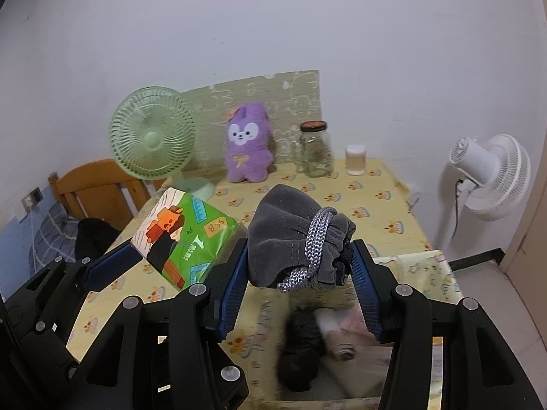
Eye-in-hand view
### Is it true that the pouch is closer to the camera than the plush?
Yes

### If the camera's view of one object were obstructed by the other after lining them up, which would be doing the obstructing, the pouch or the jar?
The pouch

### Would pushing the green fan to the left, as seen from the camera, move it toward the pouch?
No

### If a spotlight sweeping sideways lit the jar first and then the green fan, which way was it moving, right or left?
Left

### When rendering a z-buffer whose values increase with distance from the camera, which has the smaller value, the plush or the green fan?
The green fan

